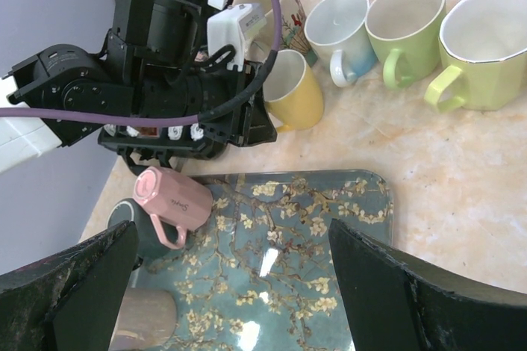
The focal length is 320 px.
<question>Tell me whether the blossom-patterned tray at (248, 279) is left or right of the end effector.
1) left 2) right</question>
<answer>2</answer>
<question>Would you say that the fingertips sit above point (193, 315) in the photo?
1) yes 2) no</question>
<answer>1</answer>
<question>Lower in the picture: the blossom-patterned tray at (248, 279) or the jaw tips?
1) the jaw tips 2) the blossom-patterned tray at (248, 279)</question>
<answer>2</answer>
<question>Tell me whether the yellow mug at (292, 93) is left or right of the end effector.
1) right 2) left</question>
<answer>1</answer>
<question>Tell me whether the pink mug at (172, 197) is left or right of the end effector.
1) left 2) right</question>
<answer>1</answer>
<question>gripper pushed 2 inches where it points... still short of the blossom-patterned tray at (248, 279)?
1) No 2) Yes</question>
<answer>2</answer>
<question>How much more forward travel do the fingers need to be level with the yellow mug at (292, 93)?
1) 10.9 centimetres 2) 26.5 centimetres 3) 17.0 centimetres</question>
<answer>2</answer>
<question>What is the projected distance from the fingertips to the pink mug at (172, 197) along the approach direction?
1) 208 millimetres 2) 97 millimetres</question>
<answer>1</answer>
